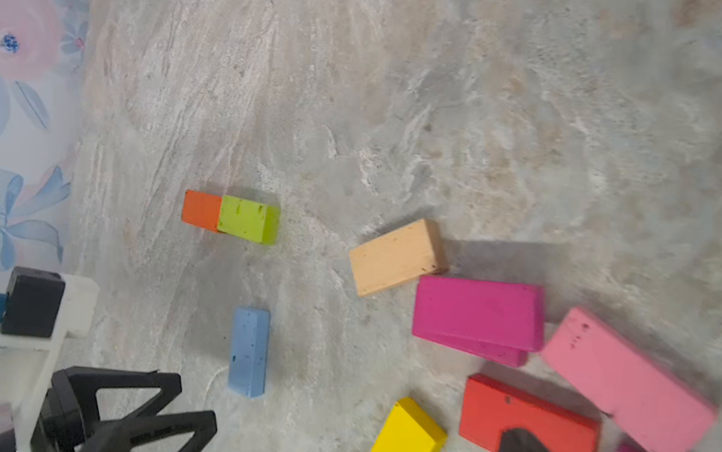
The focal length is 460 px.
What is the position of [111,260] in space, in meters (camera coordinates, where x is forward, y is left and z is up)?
(0.545, 0.306, -0.039)

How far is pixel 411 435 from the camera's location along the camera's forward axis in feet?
0.909

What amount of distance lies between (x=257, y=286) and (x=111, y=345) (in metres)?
0.266

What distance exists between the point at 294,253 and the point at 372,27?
0.555ft

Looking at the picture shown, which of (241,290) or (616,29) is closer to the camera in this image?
(616,29)

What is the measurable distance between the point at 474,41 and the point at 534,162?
8.1 centimetres

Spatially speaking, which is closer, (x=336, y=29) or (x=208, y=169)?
(x=336, y=29)

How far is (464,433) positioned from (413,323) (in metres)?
0.064

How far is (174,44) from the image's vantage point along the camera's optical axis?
0.501m

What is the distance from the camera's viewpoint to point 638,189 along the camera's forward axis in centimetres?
23.1

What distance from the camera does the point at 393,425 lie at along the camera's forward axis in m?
0.284

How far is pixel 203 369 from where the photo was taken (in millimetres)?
418

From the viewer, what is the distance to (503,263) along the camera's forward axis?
26.6 cm

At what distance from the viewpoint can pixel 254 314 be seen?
363 mm

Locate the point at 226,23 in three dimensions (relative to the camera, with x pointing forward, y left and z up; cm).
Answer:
(44.3, 13.7, 19.0)

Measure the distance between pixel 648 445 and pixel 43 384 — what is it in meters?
0.301

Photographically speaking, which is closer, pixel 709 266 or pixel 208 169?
pixel 709 266

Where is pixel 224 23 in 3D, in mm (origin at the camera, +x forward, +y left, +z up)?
(443, 139, 191)

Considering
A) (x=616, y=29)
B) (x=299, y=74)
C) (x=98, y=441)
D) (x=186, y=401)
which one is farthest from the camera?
(x=186, y=401)

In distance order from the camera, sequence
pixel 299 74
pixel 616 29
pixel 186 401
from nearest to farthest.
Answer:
pixel 616 29, pixel 299 74, pixel 186 401

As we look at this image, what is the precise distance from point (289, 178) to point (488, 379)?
0.203m

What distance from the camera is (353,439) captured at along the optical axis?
318mm

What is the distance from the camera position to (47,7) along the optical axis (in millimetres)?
680
